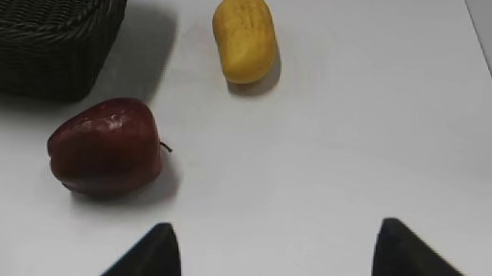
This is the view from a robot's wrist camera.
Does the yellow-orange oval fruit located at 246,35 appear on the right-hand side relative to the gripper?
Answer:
no
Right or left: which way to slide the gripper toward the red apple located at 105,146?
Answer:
left
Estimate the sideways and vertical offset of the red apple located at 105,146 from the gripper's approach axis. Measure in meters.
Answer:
left: 0.122 meters / down: 0.056 meters
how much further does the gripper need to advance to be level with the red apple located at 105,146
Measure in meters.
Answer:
about 0.216 meters
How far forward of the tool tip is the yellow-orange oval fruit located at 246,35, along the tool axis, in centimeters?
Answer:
about 36.3 centimeters
